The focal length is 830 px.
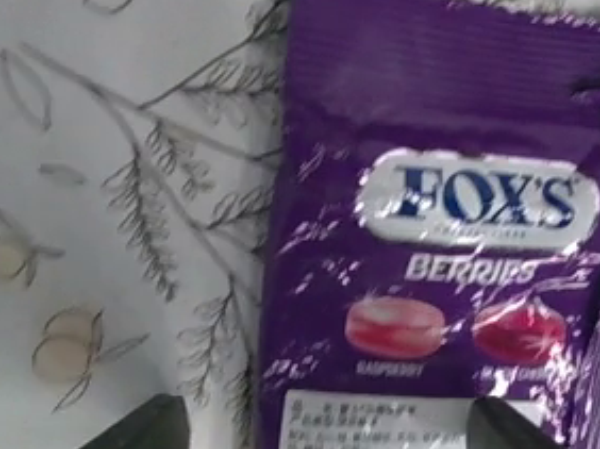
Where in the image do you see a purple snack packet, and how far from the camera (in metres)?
[435, 403], 0.147 metres

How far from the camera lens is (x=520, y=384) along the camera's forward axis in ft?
0.490

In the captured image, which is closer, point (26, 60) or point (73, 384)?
point (26, 60)

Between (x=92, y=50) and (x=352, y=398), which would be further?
(x=352, y=398)

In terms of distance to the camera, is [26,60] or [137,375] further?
[137,375]

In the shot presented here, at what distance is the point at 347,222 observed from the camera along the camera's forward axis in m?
0.133

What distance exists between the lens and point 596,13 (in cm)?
15.0

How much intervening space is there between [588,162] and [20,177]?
0.093 meters

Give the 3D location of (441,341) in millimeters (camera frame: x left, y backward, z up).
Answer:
(-25, -144, -21)

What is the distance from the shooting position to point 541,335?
14.8 centimetres

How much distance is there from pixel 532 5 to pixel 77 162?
8.1 cm

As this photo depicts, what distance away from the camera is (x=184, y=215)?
0.444 ft

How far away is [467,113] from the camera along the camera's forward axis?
0.137 metres

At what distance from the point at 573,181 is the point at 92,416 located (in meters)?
0.093

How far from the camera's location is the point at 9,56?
116 millimetres

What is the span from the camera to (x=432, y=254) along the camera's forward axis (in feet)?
0.450

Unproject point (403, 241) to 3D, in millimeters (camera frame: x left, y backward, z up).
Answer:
(-17, -136, -3)

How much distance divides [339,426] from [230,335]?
0.025m
